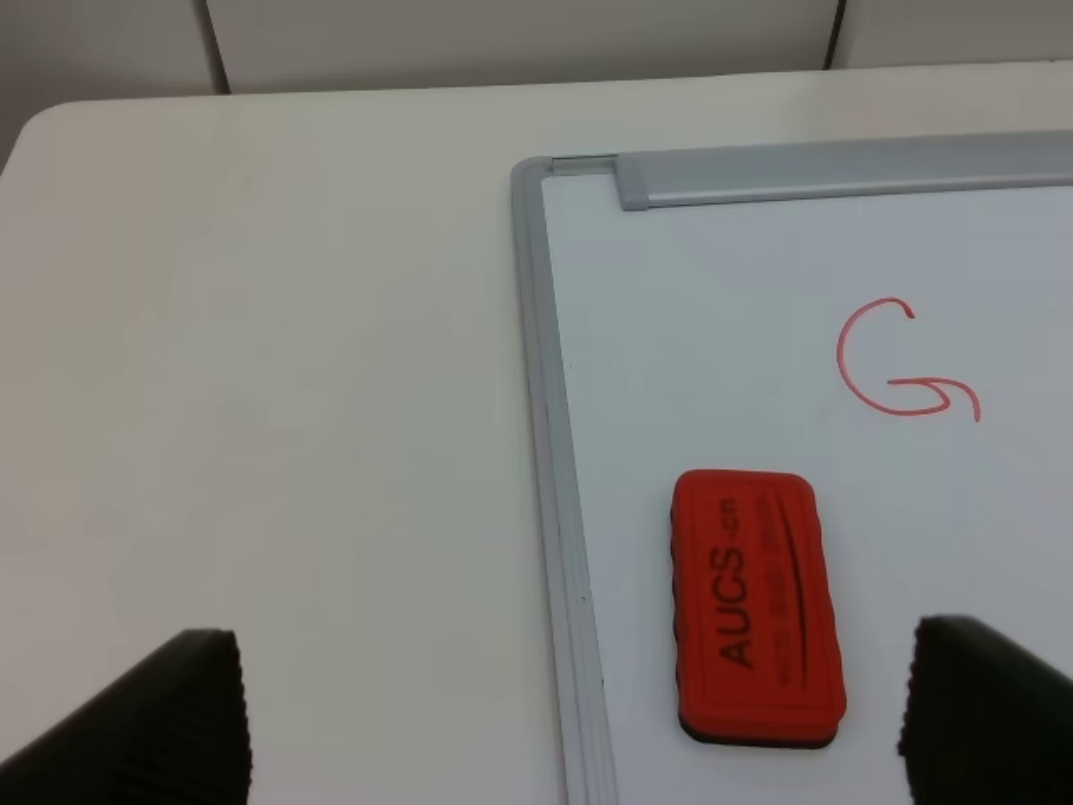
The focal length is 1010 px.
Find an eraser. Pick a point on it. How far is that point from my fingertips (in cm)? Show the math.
Where the fingertips would meet: pixel (573, 657), depth ~ 12.4 cm
Eraser: pixel (756, 602), depth ~ 37.5 cm
Forward = object depth - fingertip depth = 37.5 - 12.4 = 25.1 cm
Right of the fingertips ~ 7.4 cm
Down from the fingertips ~ 4.1 cm
Total distance = sqrt(forward**2 + right**2 + down**2) = sqrt(25.1**2 + 7.4**2 + 4.1**2) = 26.5 cm
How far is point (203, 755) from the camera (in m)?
0.109
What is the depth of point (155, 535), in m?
0.424
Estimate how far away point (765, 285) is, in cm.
52.5
